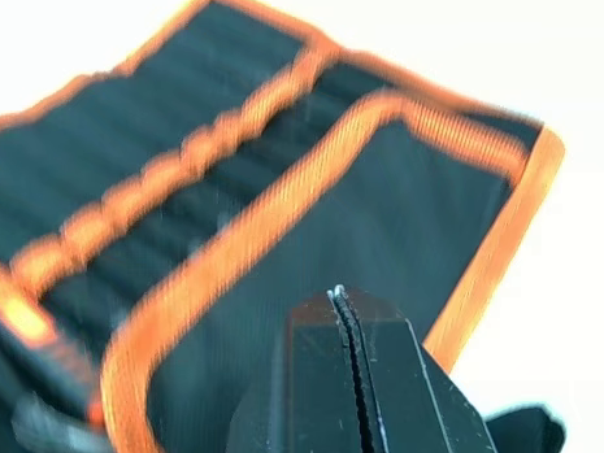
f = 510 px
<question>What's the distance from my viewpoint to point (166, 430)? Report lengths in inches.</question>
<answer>4.1 in</answer>
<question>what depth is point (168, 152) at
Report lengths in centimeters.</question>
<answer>16.3 cm</answer>
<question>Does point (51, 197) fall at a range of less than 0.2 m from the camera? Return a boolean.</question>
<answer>True</answer>
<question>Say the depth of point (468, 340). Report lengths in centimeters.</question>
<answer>13.0 cm</answer>
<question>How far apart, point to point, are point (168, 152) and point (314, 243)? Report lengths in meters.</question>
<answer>0.057 m</answer>
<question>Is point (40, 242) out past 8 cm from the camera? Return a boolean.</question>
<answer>True</answer>
